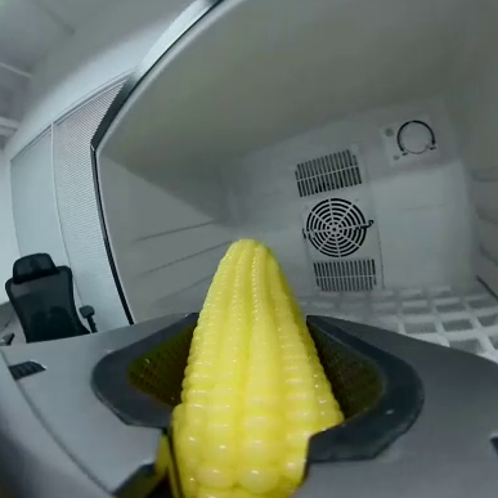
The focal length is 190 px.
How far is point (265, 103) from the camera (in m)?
0.161
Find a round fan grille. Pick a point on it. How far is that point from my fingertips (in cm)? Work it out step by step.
Where the fingertips would meet: at (242, 313), depth ≈ 10.7 cm
Round fan grille: at (336, 224), depth ≈ 23.7 cm
Forward = object depth - fingertip depth = 23.7 - 10.7 = 13.0 cm
Right of the fingertips ≈ 11.2 cm
Down from the fingertips ≈ -5.0 cm
Distance = √(forward² + right² + down²) = √(13.0² + 11.2² + (-5.0)²) = 17.9 cm
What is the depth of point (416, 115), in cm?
16.4
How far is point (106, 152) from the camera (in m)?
0.174
